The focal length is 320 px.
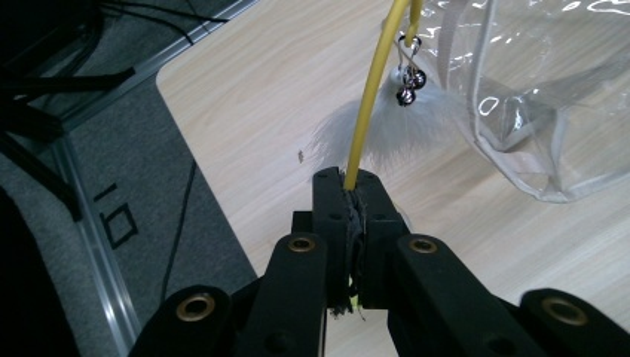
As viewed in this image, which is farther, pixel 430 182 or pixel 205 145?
pixel 205 145

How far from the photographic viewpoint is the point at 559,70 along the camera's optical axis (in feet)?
1.144

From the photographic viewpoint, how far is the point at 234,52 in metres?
0.423

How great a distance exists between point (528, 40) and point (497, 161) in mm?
224

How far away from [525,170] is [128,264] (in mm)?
1150

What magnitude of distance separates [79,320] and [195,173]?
60.0 cm

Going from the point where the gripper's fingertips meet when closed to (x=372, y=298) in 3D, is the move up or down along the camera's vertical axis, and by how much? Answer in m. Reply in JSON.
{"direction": "down", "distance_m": 0.024}

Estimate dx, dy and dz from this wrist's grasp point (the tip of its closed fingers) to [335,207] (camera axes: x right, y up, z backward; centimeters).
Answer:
(-0.4, -0.1, 2.1)

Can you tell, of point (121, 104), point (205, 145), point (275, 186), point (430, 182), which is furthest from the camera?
point (121, 104)

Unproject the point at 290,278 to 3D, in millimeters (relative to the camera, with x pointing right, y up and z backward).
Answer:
(-5, -20, -63)

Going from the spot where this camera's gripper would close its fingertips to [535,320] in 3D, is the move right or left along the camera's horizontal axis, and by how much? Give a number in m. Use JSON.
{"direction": "right", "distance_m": 0.029}

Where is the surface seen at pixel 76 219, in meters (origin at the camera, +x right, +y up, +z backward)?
(-0.827, -0.141, -1.109)

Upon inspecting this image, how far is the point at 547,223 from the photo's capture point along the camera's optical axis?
0.319 m

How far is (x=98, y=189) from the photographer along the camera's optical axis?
1.129 meters

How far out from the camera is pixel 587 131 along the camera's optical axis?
1.086 ft

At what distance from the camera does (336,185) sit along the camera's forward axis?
0.116 metres

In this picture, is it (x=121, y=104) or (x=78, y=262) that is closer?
(x=78, y=262)

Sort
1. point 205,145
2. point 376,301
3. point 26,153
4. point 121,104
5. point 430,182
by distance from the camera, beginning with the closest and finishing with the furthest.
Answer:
point 376,301 < point 430,182 < point 205,145 < point 26,153 < point 121,104

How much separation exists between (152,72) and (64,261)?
730 millimetres

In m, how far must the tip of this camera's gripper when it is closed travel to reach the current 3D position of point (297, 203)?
0.255

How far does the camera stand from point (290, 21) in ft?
1.375

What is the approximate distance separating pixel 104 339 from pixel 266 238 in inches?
39.07

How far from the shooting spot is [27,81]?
1.007 m

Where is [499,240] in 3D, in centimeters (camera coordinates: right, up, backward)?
(18.6, -6.2, -32.3)

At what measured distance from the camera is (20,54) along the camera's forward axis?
1202 millimetres

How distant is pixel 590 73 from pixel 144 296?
1181mm

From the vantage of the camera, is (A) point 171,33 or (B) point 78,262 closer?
(B) point 78,262
